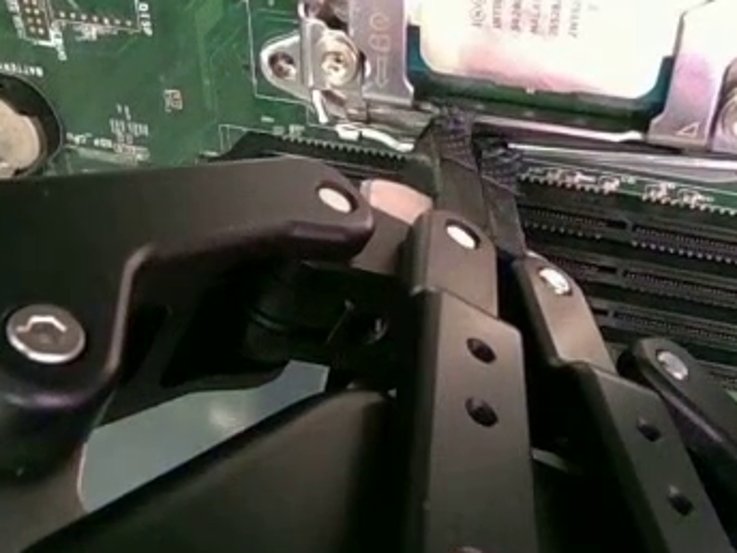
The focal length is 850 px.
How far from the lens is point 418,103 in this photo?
147 millimetres

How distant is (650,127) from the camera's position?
0.446ft

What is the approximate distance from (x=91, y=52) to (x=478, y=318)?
0.369ft

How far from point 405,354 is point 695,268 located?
0.276 ft

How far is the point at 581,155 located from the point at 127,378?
8.9 centimetres

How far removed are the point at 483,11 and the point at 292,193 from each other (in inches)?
1.91

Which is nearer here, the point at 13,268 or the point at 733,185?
the point at 13,268

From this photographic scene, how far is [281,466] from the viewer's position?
7.6 centimetres

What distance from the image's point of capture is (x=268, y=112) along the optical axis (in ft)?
0.54

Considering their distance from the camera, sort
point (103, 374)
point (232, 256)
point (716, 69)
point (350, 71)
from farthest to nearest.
point (350, 71), point (716, 69), point (232, 256), point (103, 374)

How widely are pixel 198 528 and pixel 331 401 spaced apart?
0.02 metres

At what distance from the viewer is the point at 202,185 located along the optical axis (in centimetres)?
9.9

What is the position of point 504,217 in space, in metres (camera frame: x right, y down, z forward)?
(0.022, -0.009, 0.134)

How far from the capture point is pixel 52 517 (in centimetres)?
7.0

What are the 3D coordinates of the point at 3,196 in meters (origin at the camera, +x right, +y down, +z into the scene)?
(-0.036, -0.008, 0.083)

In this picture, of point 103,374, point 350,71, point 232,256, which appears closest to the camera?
point 103,374

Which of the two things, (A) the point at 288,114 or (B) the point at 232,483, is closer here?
(B) the point at 232,483

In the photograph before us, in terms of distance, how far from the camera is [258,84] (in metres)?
0.16

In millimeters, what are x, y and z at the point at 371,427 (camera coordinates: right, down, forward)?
(0, 15, 84)

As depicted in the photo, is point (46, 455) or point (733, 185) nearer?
point (46, 455)

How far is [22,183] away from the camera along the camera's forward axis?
3.38 inches

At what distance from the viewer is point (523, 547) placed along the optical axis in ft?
0.22

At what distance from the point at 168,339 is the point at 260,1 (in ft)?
0.26
